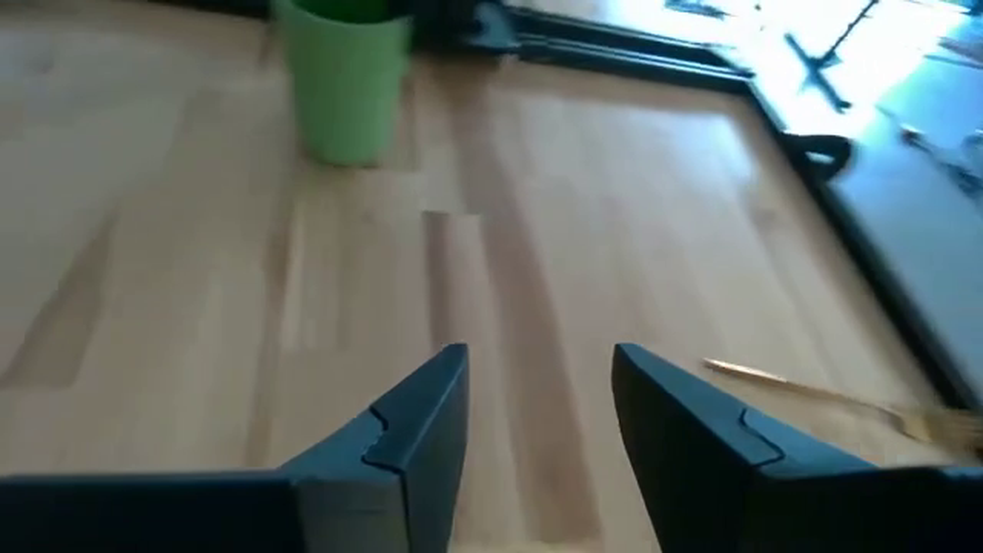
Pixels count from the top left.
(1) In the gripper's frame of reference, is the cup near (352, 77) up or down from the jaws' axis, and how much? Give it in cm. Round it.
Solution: 6 up
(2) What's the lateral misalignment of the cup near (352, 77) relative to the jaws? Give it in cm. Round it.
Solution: 11 left
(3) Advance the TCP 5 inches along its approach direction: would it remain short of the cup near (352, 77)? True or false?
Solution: true
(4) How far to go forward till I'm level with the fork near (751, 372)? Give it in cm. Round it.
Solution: 22
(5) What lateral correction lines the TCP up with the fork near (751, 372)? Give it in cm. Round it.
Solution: 17 right
